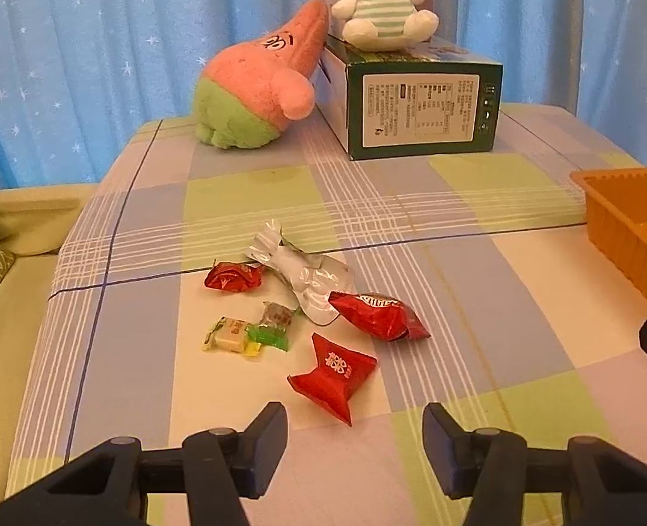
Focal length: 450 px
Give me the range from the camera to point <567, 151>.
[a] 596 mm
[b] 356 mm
[a] 596 mm
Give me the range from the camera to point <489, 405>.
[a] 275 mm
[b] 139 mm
[a] 275 mm
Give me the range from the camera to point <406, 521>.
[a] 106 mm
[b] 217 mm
[b] 217 mm
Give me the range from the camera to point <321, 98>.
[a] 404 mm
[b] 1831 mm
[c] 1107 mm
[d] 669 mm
[d] 669 mm
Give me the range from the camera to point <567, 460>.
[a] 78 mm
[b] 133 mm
[a] 78 mm
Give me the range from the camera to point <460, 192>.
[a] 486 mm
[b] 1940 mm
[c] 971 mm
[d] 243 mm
[a] 486 mm
